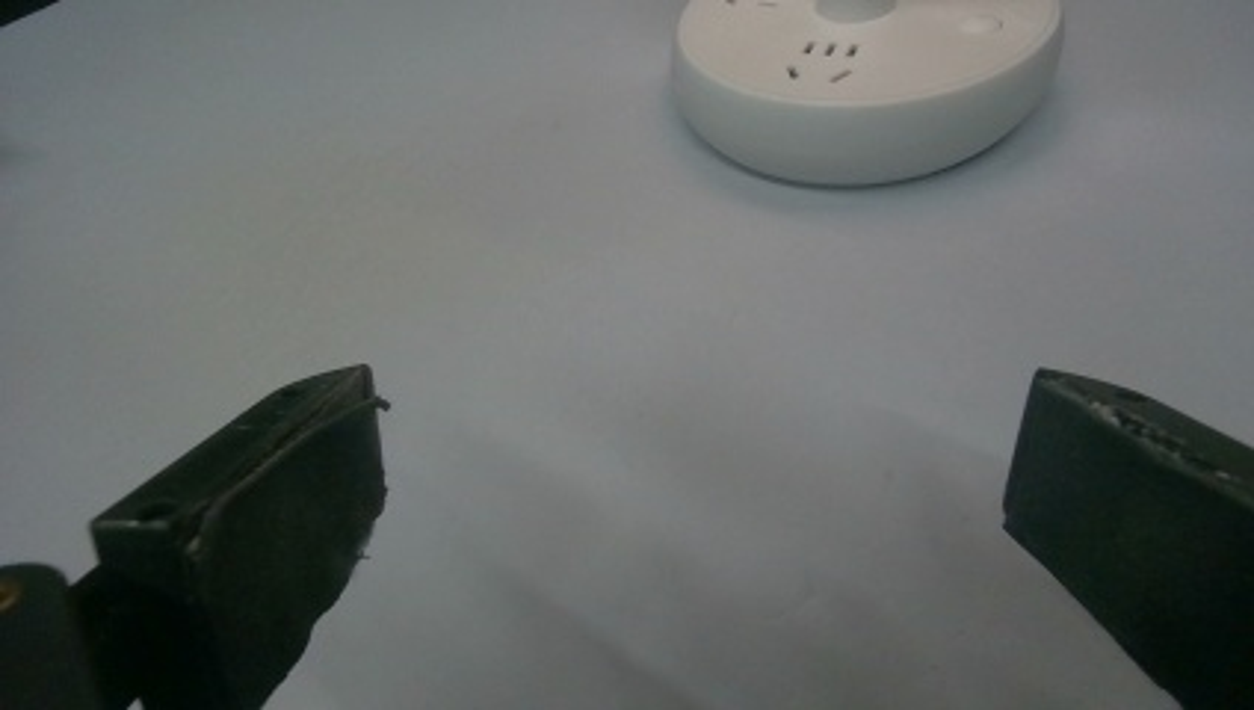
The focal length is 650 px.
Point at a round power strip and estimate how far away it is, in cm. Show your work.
Position in the image: (841, 93)
Opposite edges: (675, 93), (1042, 93)
Span in the image = 1042 − 675 = 367 px
Real span ≈ 10.5 cm
Distance from the camera = focal length × real span / span in the image = 650 × 10.5 / 367 = 18.6 cm
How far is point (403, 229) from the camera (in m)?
0.22
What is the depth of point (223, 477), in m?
0.06
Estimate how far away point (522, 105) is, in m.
0.26
